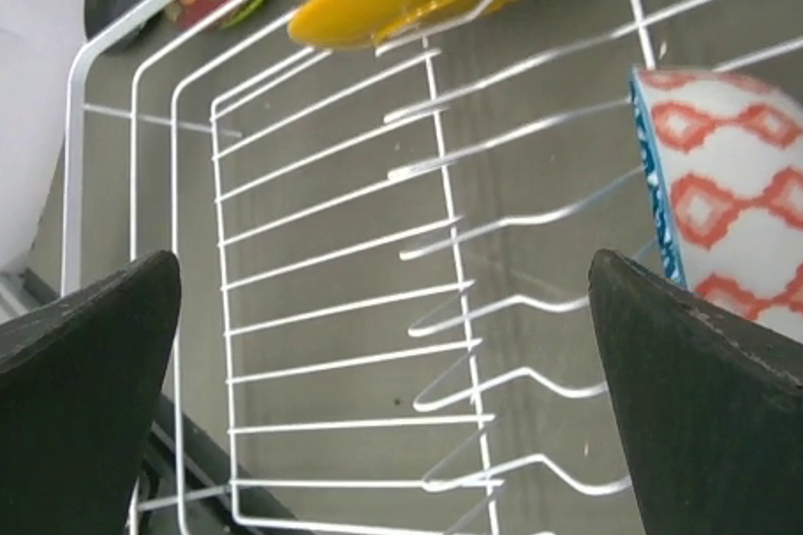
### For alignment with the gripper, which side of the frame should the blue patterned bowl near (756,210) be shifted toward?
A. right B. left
B.

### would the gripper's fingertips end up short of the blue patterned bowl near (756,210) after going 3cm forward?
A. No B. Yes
A.

